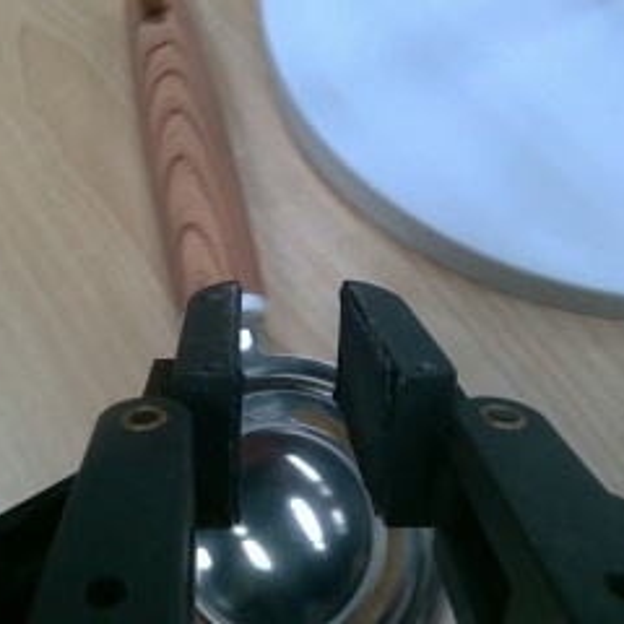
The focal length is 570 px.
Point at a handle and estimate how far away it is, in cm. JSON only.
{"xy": [196, 188], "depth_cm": 14.6}
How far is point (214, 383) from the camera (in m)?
0.075
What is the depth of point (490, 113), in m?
0.148
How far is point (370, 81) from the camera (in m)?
0.154
